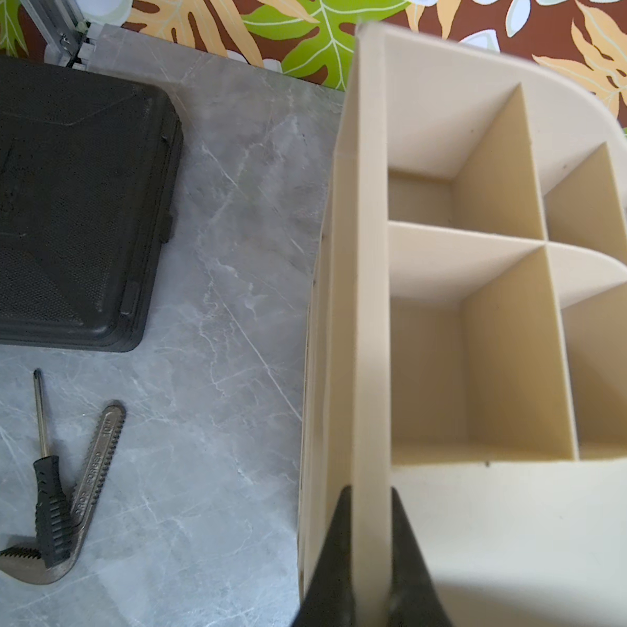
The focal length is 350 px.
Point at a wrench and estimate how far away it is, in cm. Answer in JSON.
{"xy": [84, 499], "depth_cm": 28.2}
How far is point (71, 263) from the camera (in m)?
0.273
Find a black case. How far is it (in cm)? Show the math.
Pixel: (13, 200)
Edge pixels: (7, 343), (38, 62)
Apparent span = sqrt((38 - 7)^2 + (343 - 62)^2) = 283 px
Real span ≈ 23.3 cm
Depth = focal length * real span / apparent span = 350 * 23.3 / 283 = 28.8 cm
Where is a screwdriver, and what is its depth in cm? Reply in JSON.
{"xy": [46, 472], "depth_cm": 27.2}
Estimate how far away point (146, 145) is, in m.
0.314
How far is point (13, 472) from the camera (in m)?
0.282
